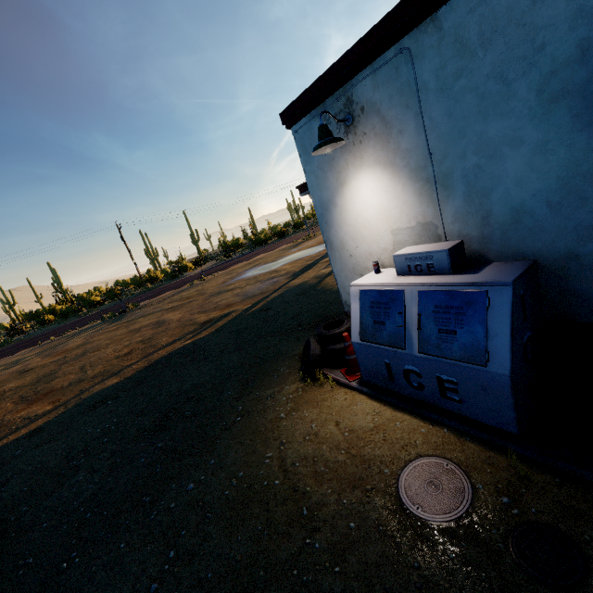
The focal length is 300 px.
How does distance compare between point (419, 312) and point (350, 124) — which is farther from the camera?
point (350, 124)

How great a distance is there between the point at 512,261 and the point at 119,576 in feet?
17.3

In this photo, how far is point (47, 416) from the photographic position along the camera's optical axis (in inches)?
328

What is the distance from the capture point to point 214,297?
1680 centimetres

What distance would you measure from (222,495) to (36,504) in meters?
3.57

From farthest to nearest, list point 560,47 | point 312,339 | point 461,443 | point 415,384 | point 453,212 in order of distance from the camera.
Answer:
point 312,339
point 415,384
point 453,212
point 461,443
point 560,47

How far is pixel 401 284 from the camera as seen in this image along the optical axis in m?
3.57

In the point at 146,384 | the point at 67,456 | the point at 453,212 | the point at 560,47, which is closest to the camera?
the point at 560,47

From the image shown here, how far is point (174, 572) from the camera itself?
298 centimetres

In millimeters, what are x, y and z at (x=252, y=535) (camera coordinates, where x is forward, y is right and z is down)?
(3039, -451, 2445)

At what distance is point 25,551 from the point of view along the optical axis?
3.98 m

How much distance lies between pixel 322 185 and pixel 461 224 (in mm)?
2273

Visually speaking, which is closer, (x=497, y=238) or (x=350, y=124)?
(x=497, y=238)

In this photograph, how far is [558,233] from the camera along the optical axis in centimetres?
274

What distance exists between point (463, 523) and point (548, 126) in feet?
11.2

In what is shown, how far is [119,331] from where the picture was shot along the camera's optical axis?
16453mm

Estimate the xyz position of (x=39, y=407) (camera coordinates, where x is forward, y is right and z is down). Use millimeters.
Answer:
(9195, -7974, 3434)

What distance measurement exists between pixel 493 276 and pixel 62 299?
6732 cm

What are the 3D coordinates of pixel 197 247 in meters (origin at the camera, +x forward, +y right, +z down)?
(60.56, -20.16, -9.94)

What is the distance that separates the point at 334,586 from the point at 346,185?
178 inches

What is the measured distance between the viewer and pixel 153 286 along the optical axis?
34969 mm

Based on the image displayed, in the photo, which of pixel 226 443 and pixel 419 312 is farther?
pixel 226 443

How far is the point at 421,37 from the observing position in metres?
2.97
